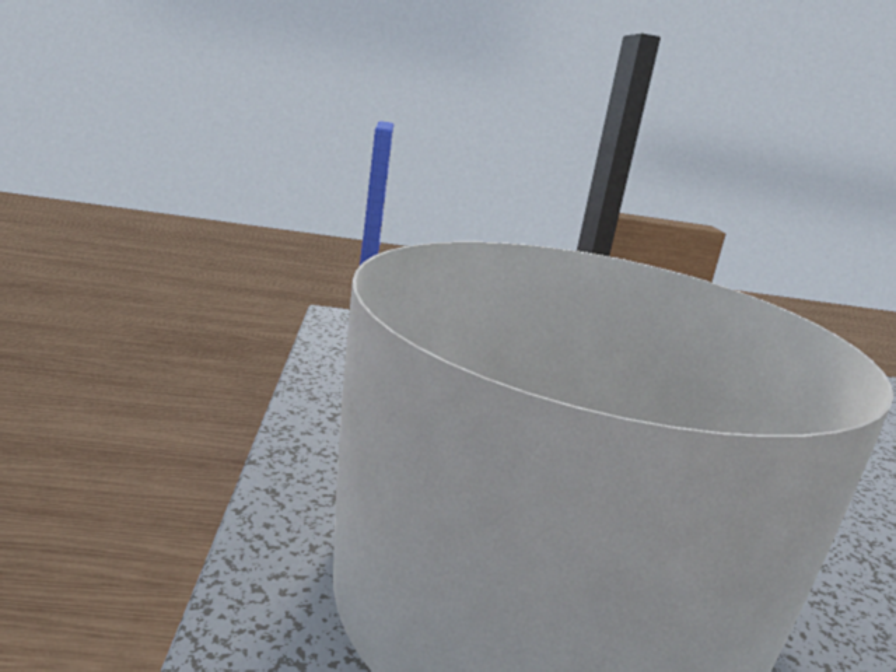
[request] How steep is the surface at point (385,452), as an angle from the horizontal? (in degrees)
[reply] roughly 88 degrees
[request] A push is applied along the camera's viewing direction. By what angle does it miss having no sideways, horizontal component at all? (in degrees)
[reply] roughly 70 degrees
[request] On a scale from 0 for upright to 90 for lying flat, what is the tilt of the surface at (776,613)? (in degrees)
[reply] roughly 3 degrees
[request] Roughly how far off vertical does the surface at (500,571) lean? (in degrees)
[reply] roughly 2 degrees
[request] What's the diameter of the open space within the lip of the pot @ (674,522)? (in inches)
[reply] roughly 8 inches
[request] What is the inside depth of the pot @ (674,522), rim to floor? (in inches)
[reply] roughly 5 inches
